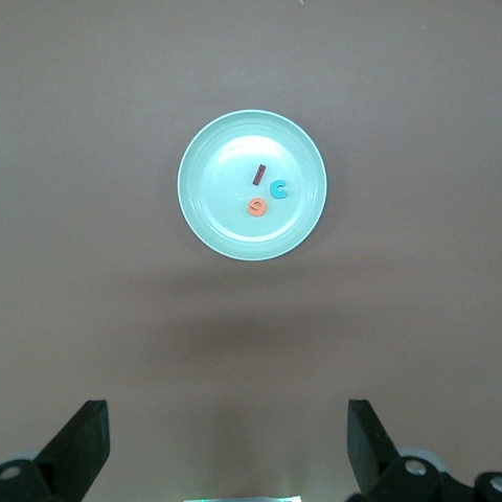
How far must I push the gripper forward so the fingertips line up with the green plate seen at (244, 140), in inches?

16 in ahead.

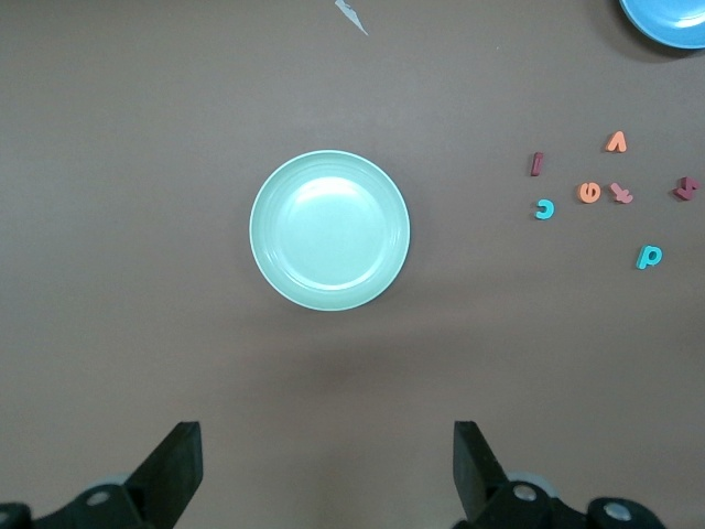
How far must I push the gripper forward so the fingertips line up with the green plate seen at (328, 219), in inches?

15 in ahead.

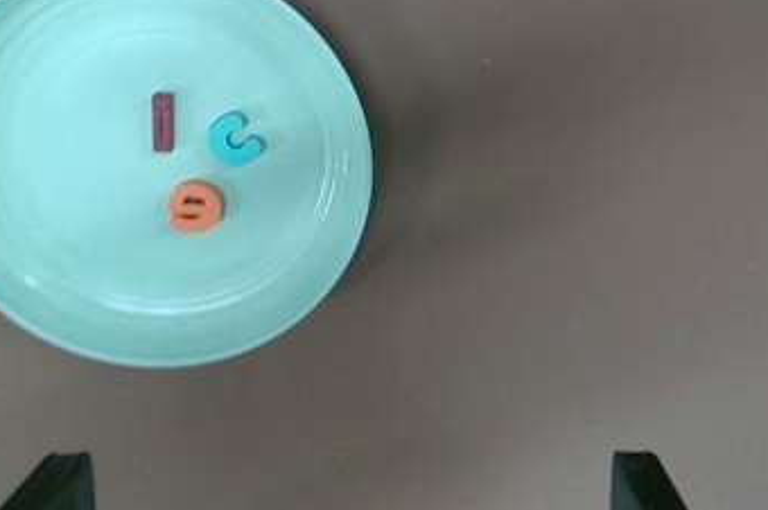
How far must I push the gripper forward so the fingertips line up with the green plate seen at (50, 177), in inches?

10 in ahead.

